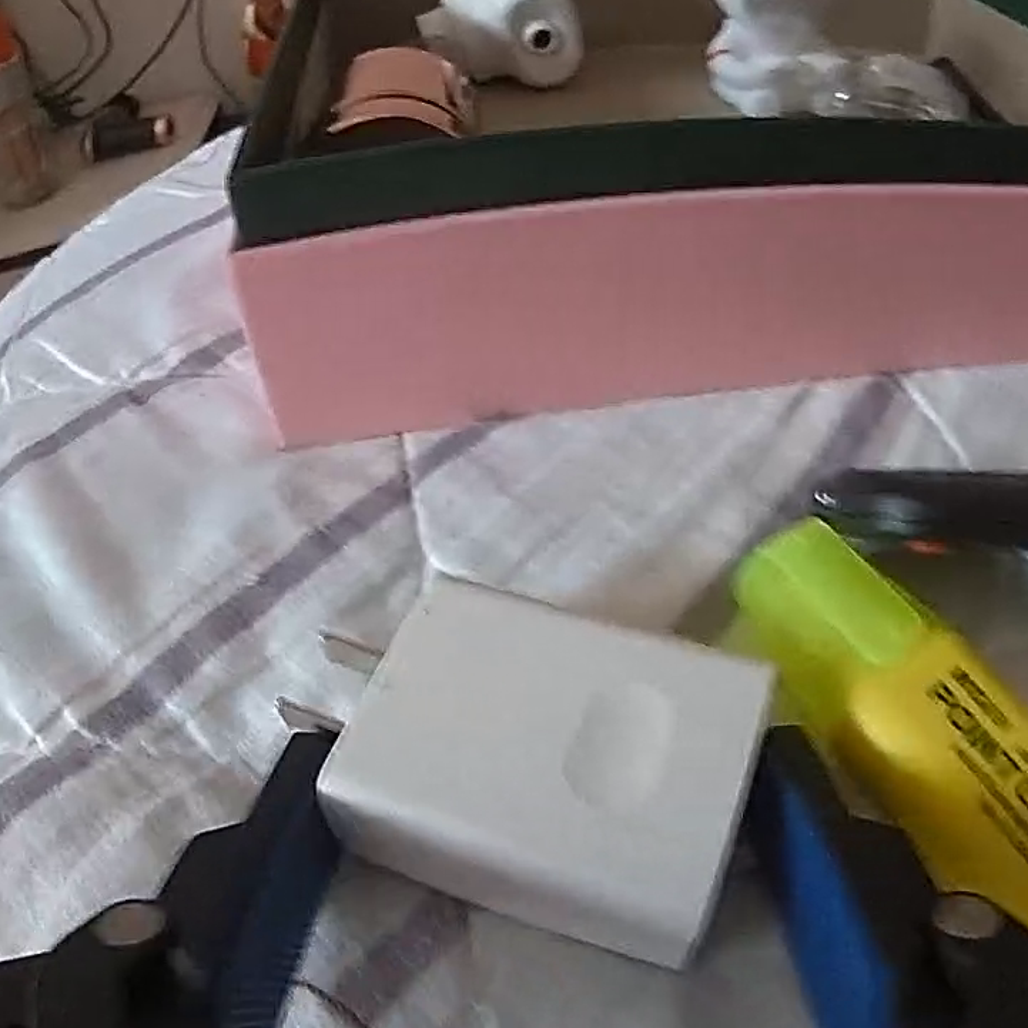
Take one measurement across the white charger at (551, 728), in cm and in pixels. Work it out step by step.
Actual span ≈ 3.9 cm
Opposite edges: (498, 915), (584, 618)
Span in the image = √((584 − 498)² + (915 − 618)²) = 309 px
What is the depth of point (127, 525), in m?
0.150
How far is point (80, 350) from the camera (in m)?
0.193
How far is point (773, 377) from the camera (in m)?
0.173
